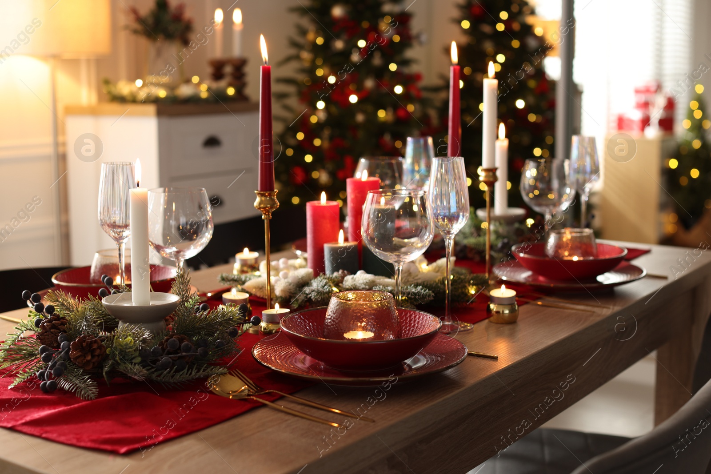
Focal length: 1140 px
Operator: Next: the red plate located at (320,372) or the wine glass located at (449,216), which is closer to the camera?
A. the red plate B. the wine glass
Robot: A.
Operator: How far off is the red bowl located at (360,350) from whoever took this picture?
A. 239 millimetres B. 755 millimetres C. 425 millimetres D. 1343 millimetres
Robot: D.
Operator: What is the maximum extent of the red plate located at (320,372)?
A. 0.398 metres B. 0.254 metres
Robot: B.
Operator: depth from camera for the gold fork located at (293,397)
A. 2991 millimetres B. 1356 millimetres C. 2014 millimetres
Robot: B.
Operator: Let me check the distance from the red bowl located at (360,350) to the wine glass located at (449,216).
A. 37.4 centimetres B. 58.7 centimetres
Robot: A.
